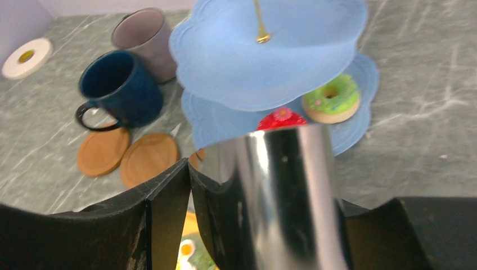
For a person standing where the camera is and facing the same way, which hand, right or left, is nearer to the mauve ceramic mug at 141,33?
left
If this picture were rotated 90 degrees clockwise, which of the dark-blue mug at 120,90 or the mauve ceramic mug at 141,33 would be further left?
the dark-blue mug
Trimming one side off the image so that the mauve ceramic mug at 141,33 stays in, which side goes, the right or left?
right
